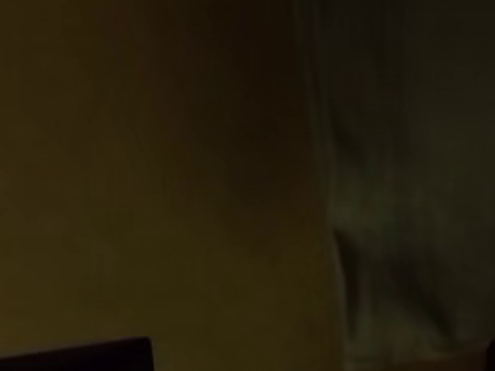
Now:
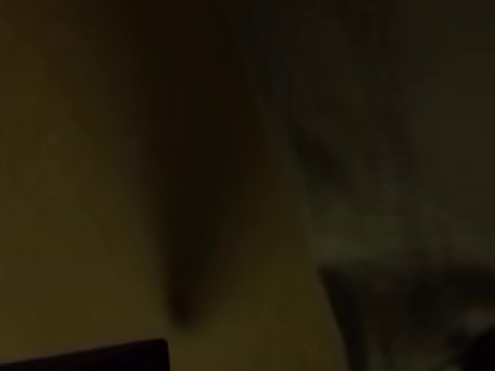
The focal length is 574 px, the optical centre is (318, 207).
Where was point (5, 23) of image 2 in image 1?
[125, 19]
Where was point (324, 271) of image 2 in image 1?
[337, 233]
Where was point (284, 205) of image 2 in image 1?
[314, 179]
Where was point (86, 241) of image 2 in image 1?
[149, 200]
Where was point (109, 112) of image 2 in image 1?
[194, 96]
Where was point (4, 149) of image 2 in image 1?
[97, 116]
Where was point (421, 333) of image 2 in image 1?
[405, 299]
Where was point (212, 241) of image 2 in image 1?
[253, 206]
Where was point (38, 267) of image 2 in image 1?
[98, 222]
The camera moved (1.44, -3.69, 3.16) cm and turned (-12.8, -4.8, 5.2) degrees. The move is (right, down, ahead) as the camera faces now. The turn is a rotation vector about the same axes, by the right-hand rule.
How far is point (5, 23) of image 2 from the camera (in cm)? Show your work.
Same point in image 1: (125, 19)
Lens distortion: too large to triangulate
Depth ≈ 8.8 cm
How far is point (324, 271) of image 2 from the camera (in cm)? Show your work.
Same point in image 1: (337, 233)
Lens distortion: small
Without the rotation = (337, 233) rotated by (12.8, 4.8, -5.2) degrees = (383, 99)
Shift in y = 99 - 271 = -172 px
Pixels from centre = 99 - 207 = -108 px
Depth = (focal length * move down - pixels from centre * move ahead) / shift = (574 * (-3.69) - (-108) * 3.16) / (-172) = (-2118.06 - (-341.28)) / (-172) = -1776.78 / (-172) = 10.3 cm
